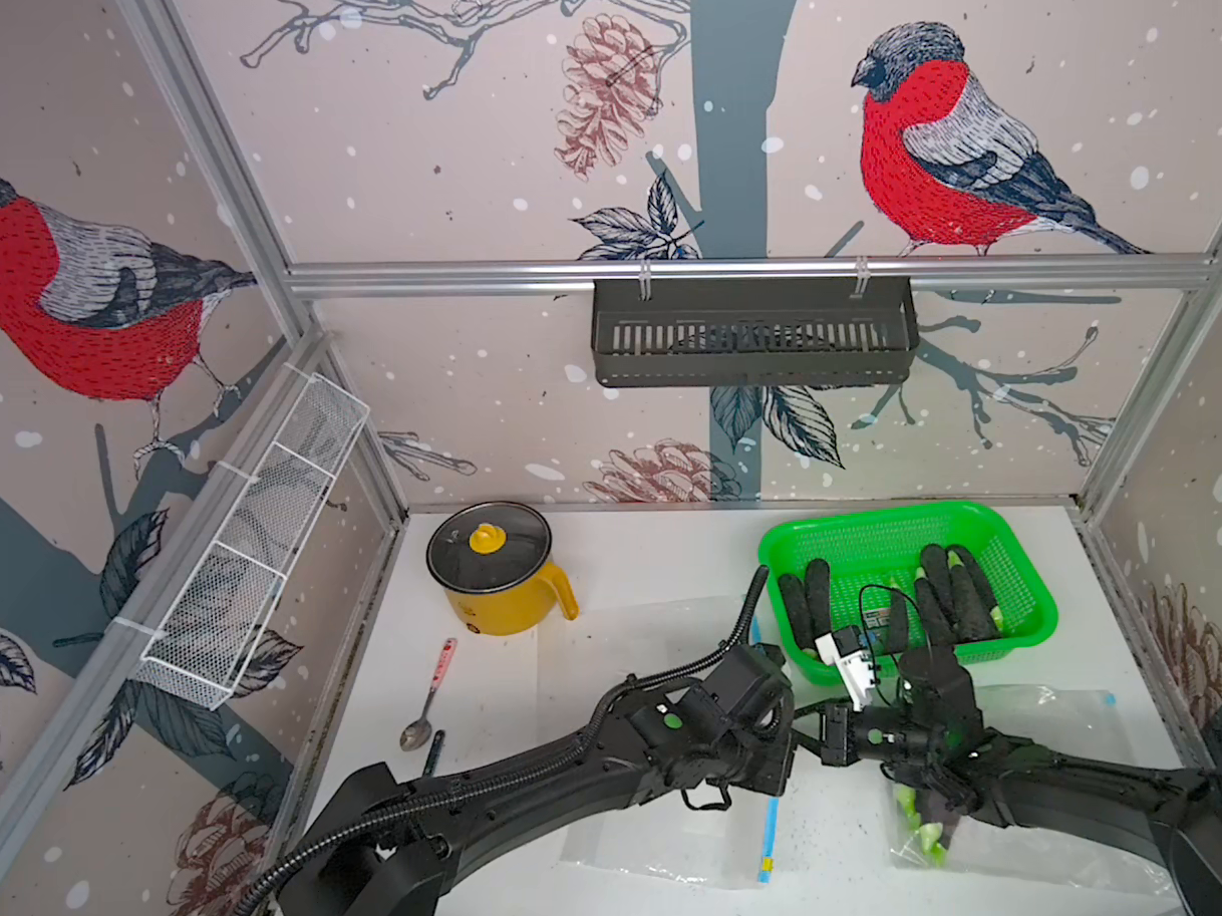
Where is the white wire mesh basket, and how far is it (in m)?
(220, 605), 0.828 m
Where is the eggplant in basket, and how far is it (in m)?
(979, 615), 1.014 m
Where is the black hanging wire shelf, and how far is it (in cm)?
(700, 334), 108.3 cm
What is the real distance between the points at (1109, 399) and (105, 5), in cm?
130.2
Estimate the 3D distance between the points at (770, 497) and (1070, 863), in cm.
70.6
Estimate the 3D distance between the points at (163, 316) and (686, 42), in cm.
63.2
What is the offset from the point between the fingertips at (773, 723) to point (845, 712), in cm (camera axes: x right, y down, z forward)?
6.7, -3.0, -8.6
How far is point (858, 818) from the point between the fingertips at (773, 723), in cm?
17.3
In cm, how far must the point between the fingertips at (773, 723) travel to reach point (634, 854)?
22.7
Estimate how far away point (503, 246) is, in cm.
94.5
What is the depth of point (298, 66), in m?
0.782
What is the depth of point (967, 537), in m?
1.102
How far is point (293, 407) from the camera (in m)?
0.889
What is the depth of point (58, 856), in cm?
63.8
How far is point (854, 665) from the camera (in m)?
0.802
